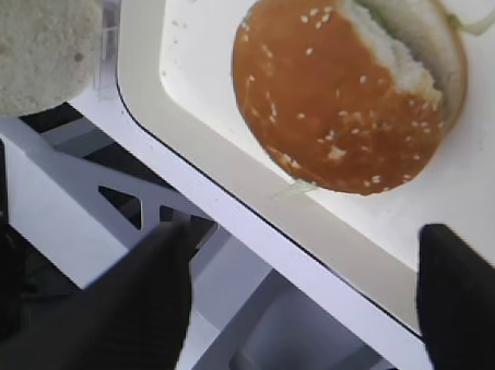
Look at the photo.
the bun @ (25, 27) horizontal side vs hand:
left
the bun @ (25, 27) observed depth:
29 cm
